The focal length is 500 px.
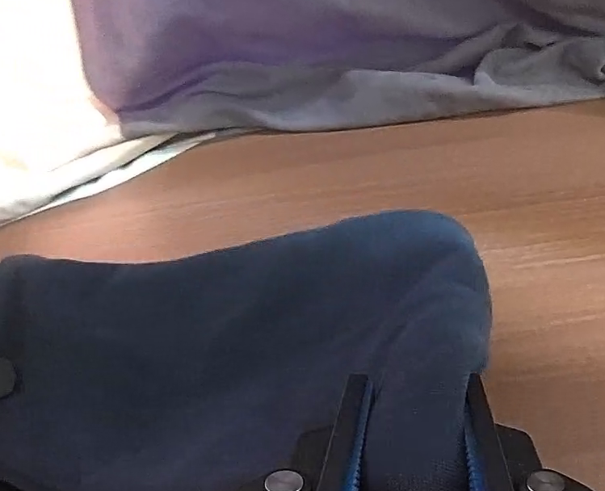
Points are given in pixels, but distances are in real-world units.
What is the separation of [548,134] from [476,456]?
0.33 m

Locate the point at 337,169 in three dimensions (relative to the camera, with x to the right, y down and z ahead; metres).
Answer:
(0.026, -0.058, 0.381)

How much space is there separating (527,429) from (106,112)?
19.14 inches

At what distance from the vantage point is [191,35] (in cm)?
38.7

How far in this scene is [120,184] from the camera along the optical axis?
0.48m

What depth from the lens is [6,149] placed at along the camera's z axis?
1.650 feet

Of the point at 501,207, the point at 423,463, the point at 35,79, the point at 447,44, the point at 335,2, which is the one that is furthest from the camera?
the point at 35,79

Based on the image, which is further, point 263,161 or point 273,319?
point 263,161

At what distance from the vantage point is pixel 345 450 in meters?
0.09

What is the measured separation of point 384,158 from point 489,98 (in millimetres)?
101

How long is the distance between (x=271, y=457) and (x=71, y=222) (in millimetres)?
399

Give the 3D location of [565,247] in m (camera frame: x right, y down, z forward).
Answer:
(0.147, 0.001, 0.255)

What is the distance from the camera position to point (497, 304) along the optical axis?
0.789 ft

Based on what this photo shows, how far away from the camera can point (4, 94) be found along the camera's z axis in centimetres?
45.7

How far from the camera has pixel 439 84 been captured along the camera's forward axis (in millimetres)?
381

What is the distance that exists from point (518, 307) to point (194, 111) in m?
0.35

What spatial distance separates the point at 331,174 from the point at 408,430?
11.61 inches

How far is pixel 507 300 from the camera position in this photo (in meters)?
0.24

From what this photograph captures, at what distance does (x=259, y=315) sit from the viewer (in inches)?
6.74

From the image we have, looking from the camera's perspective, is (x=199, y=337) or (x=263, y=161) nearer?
(x=199, y=337)

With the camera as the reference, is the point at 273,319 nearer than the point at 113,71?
Yes

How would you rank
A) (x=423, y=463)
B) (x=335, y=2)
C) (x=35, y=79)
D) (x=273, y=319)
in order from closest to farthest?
(x=423, y=463) → (x=273, y=319) → (x=335, y=2) → (x=35, y=79)

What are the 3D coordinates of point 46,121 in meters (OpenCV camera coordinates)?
(-0.288, -0.132, 0.489)
